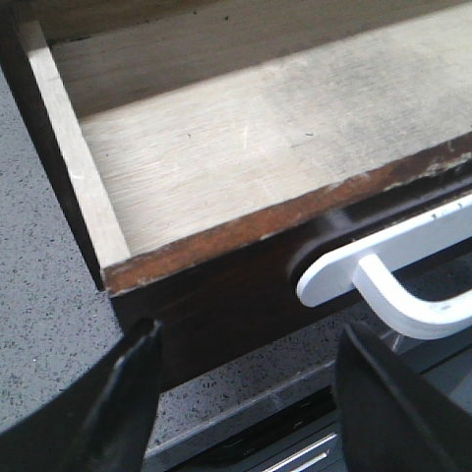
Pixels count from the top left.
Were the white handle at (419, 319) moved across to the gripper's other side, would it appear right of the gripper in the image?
No.

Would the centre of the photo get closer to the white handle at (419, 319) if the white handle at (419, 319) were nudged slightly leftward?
Yes.

